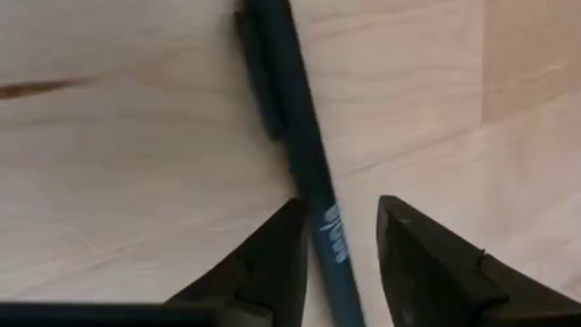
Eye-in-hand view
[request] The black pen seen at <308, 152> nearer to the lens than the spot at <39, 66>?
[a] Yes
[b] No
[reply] [b]
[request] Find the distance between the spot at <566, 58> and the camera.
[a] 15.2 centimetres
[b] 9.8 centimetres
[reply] [a]
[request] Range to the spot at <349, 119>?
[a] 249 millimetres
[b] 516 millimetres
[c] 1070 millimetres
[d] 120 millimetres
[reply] [d]
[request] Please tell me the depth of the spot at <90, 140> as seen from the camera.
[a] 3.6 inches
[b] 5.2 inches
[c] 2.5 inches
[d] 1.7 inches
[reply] [a]
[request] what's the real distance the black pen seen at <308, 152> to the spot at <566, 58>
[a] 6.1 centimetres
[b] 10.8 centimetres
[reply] [b]
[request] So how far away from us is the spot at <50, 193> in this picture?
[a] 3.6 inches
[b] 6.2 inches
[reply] [a]
